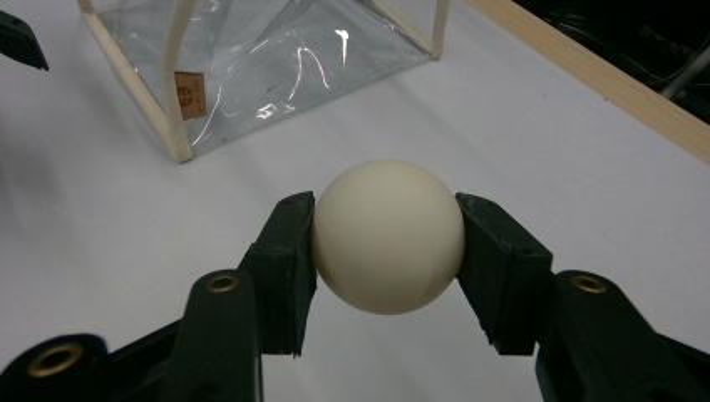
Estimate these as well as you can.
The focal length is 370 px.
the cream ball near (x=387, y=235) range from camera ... 7.2cm
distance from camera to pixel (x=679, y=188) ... 28.0cm
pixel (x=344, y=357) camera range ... 19.1cm
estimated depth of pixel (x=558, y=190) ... 26.8cm
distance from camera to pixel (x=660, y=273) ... 23.6cm
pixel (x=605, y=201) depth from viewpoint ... 26.5cm
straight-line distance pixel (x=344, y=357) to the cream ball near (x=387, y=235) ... 14.1cm
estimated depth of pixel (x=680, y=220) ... 26.3cm
